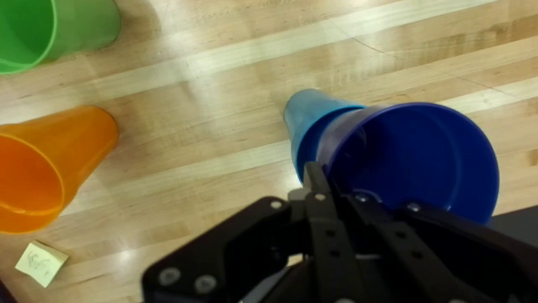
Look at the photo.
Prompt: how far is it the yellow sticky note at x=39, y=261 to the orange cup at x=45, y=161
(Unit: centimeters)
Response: 19.3 cm.

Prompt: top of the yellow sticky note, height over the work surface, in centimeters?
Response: 2.0 cm.

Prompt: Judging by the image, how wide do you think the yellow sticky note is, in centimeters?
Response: 5.1 cm.

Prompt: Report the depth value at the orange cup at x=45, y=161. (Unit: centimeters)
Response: 31.7 cm.

